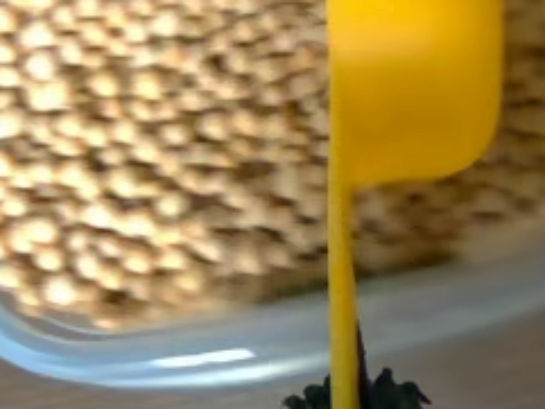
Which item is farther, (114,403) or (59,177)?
(114,403)

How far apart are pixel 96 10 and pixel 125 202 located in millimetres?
43

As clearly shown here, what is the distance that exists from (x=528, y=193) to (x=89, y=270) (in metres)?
0.10

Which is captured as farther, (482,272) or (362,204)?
(362,204)

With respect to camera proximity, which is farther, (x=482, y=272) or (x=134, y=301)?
(x=134, y=301)

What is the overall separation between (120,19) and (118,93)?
17 mm

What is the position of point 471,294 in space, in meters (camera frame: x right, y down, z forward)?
(0.038, 0.017, 0.138)

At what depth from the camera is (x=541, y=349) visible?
0.653 ft

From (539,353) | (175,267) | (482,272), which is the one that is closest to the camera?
(482,272)

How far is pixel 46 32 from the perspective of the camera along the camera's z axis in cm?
16.5

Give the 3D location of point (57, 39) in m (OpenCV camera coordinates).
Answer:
(-0.047, -0.036, 0.166)

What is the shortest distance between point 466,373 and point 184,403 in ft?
0.27

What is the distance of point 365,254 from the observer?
0.529ft

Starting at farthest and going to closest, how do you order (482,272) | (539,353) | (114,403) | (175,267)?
1. (114,403)
2. (539,353)
3. (175,267)
4. (482,272)

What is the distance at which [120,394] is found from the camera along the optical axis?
22.2 cm

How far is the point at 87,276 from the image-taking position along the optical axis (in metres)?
0.16

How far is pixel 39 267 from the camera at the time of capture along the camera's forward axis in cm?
16.0

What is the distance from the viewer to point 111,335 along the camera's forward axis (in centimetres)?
15.5

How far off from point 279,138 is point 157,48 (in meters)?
0.03

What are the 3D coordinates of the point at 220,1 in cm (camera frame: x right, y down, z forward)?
(-1.1, -4.6, 16.9)

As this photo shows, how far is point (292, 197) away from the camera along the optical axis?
16.1cm

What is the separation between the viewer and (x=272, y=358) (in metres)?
0.14
